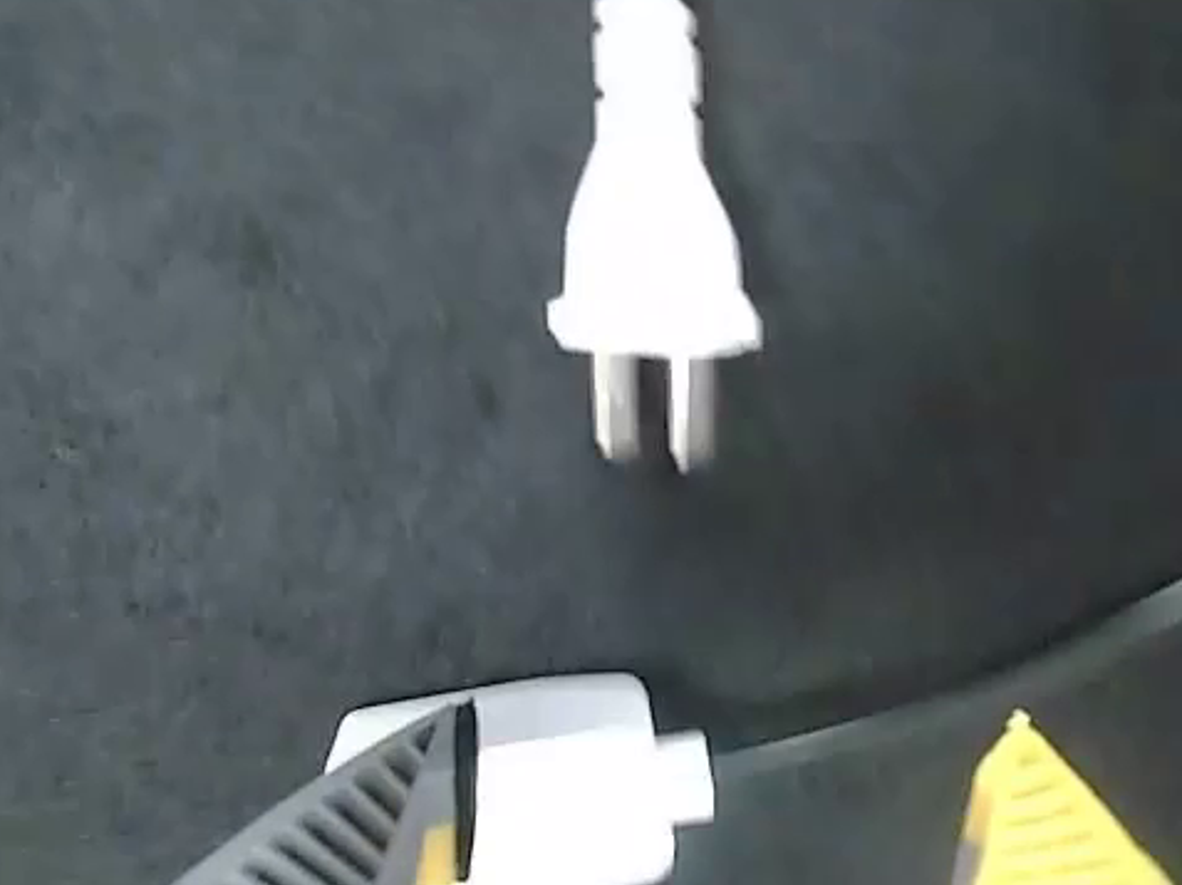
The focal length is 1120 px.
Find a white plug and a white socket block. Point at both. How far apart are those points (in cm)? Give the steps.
White plug: pixel (652, 244), depth ≈ 13.0 cm
White socket block: pixel (541, 789), depth ≈ 16.4 cm
Difference across the image ≈ 7.1 cm
Depth difference = 16.4 - 13.0 = 3.4 cm
Total distance = sqrt(difference across the image^2 + depth difference^2) = sqrt(7.1^2 + 3.4^2) = 7.9 cm
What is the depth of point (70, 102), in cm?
13.4
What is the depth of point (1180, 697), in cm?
17.4
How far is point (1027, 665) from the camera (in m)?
0.17
